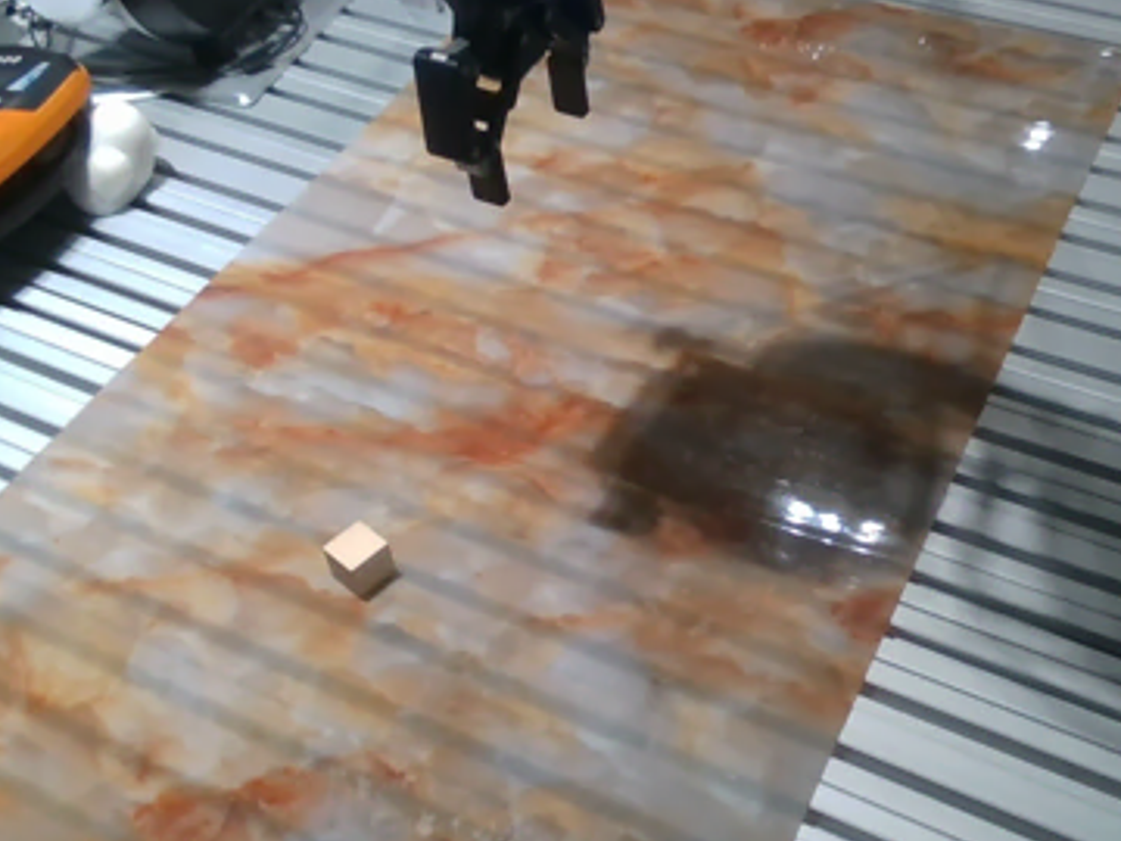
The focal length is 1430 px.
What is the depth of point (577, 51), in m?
0.82
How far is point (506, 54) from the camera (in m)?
0.76
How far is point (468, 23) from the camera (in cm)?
73.3
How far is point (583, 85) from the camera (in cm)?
84.1
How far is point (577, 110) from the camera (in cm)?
85.7
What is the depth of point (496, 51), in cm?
74.7
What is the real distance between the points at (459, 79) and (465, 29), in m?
0.03
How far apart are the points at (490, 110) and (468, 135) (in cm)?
2.5
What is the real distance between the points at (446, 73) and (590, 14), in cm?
13.5
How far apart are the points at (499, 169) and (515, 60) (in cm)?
6.1
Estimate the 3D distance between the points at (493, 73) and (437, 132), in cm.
4.4
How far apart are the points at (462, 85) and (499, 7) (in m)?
0.04
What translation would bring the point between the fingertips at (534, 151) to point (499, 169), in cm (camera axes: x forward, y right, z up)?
-4.9, -1.2, -2.0
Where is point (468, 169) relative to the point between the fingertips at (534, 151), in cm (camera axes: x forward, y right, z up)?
-5.0, -2.9, -2.1
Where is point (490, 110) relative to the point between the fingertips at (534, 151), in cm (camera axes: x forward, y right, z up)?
-7.3, -1.4, 0.6
